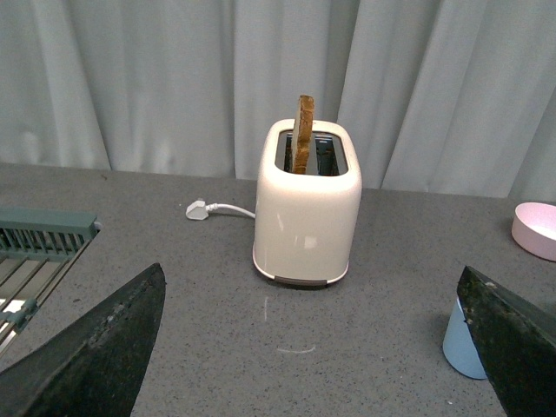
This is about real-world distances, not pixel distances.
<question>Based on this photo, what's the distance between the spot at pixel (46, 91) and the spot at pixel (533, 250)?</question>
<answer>approx. 0.914 meters</answer>
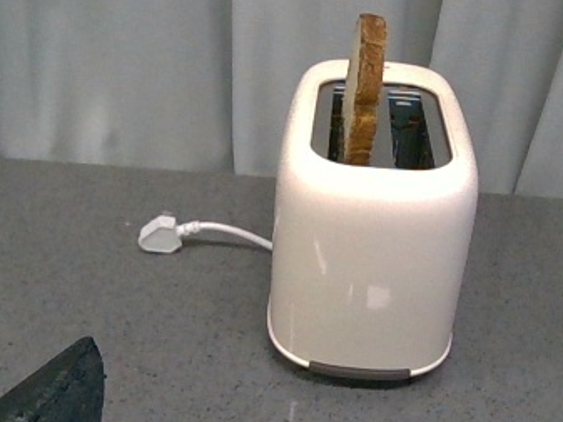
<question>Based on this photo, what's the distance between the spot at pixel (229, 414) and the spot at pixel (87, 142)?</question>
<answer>approx. 0.413 meters</answer>
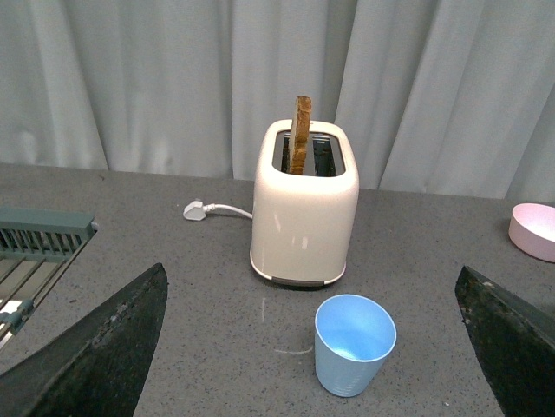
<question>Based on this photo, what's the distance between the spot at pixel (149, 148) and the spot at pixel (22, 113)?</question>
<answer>approx. 0.252 meters</answer>
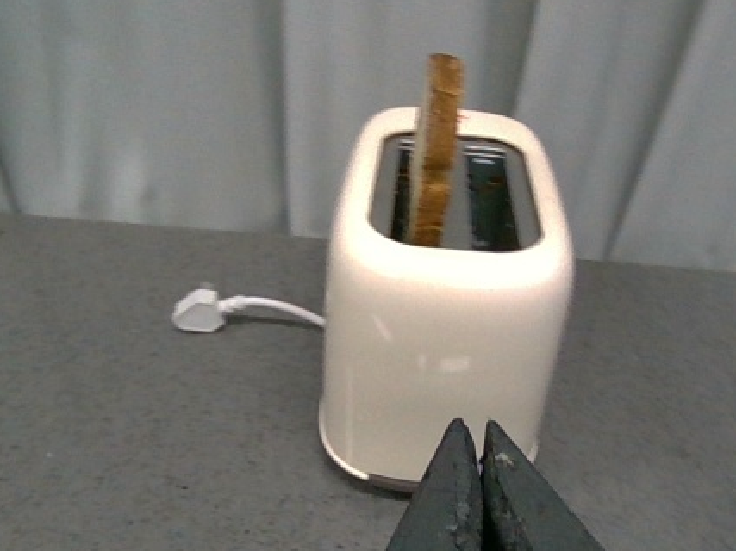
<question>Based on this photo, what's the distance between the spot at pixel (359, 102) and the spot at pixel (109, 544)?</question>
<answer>approx. 0.391 meters</answer>
